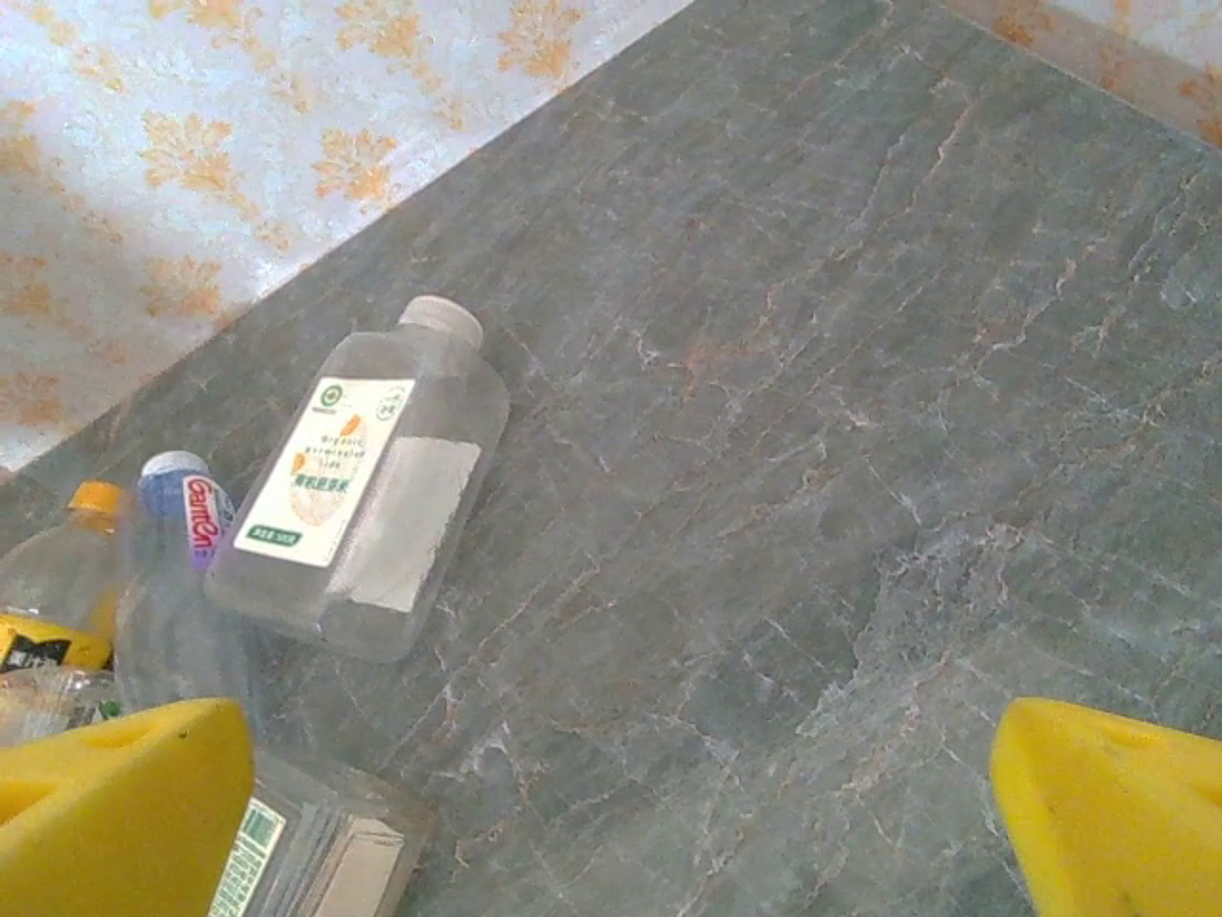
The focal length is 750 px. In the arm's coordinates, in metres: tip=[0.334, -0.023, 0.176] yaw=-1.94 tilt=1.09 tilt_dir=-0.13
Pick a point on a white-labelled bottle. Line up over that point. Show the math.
White-labelled bottle: pixel (365, 488)
Where the gripper would land: (855, 850)
Gap right in the image ≈ -0.157 m
Gap up in the image ≈ 0.130 m
Image right, in the arm's axes = (cos(yaw), sin(yaw)) = (cos(-1.94), sin(-1.94)) = (-0.361, -0.933)
Image up, in the arm's axes = (-sin(yaw), cos(yaw)) = (0.933, -0.361)
Move = gap right × image right + gap up × image up = -0.157 × (-0.361, -0.933) + 0.130 × (0.933, -0.361) = (0.178, 0.100) m
Goal = tip + move = (0.334, -0.023) + (0.178, 0.100) = (0.512, 0.077) m
Length of the move = √(0.178² + 0.100²) = 0.204 m
Already lined up (within 0.02 m)? 0.204 ≥ 0.02, so no
